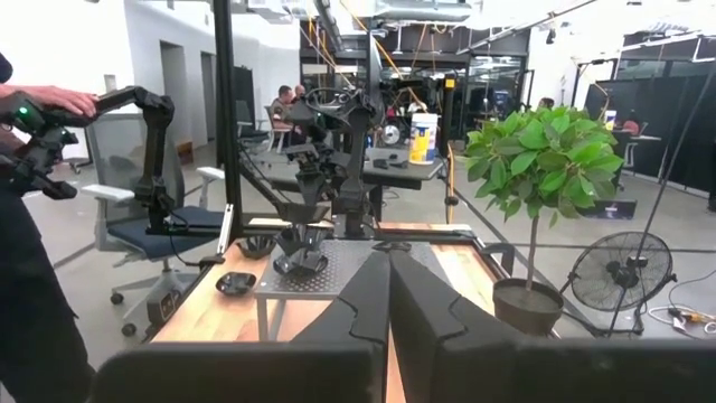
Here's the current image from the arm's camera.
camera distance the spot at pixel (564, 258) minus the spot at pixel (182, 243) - 1.65m
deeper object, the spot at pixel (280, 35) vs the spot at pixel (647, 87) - the spot at pixel (280, 35)
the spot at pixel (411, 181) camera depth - 1.37m
